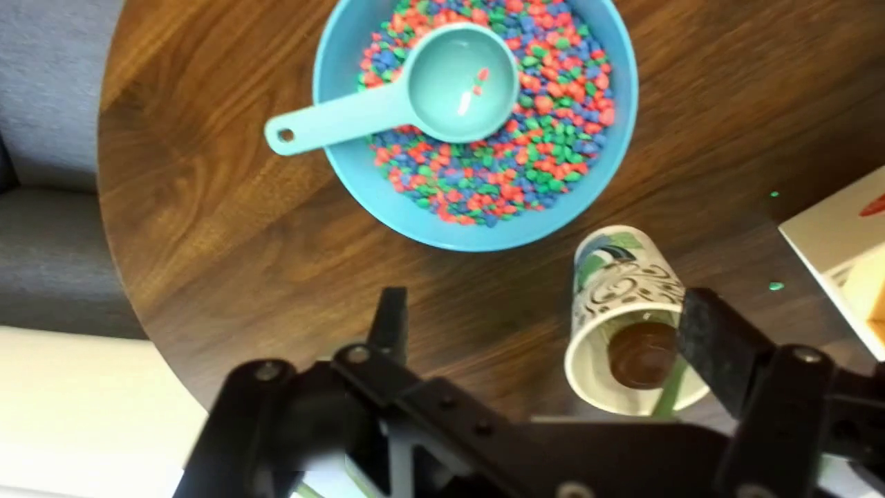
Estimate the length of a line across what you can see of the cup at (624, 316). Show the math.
Physical size ≈ 12.9 cm
Opposite edges: (615, 412), (634, 228)
Size in pixels = √((634 − 615)² + (412 − 228)²) = 185 px
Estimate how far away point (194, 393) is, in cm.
55.3
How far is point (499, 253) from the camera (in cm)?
40.1
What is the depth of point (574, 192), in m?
0.305
